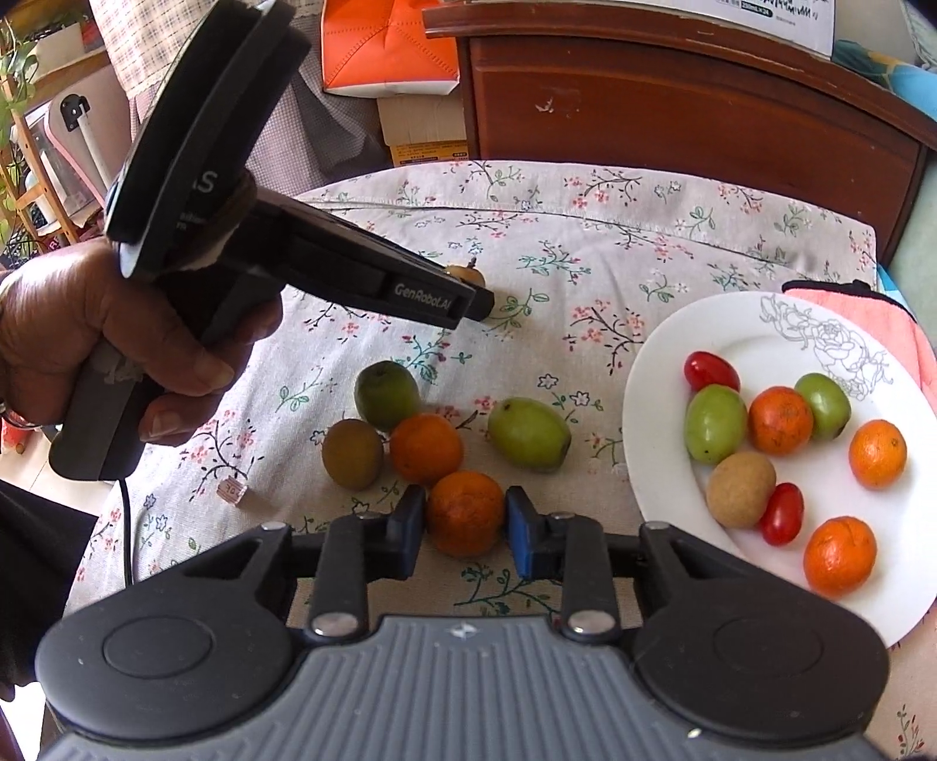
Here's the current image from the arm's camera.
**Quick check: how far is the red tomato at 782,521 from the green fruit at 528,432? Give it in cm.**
roughly 10.8 cm

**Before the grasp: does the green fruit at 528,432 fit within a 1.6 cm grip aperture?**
no

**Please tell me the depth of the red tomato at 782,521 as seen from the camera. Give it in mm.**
Roughly 126 mm.

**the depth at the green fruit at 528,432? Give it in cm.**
Roughly 16.6 cm.

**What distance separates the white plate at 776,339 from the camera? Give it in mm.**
It's about 197 mm away.

